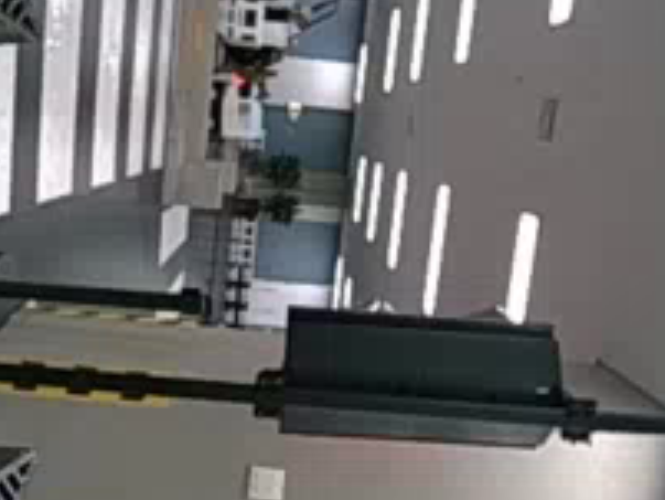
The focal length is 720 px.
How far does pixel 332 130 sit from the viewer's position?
12.21 meters

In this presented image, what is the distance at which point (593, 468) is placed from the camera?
2.65 meters

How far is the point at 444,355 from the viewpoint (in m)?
1.85

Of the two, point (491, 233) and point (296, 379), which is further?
point (491, 233)

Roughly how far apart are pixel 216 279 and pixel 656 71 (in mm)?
8929

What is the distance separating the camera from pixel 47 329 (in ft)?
9.46

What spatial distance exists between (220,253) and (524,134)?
7342 mm

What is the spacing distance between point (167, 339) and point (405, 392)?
1.44 m

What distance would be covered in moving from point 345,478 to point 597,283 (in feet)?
5.70

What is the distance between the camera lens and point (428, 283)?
273.17 inches

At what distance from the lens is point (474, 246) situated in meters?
5.74

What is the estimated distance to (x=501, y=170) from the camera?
527.6 cm

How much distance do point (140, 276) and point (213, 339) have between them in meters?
3.27

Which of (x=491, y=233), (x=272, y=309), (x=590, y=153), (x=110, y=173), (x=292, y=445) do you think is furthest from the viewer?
(x=272, y=309)

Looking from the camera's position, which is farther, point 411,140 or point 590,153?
point 411,140

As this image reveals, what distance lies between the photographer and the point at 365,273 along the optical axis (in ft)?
33.92

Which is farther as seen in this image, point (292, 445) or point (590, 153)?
point (590, 153)

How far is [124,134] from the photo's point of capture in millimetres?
4873

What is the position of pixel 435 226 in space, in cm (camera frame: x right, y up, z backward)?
(95.3, 21.9, -680.8)

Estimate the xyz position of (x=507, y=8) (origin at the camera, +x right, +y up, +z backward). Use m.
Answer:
(1.335, 1.856, -5.535)

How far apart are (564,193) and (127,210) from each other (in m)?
3.09

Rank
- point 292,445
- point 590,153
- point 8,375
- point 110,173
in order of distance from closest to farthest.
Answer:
point 8,375
point 292,445
point 590,153
point 110,173

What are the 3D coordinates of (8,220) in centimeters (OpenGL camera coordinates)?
(-135.9, 12.5, -292.7)
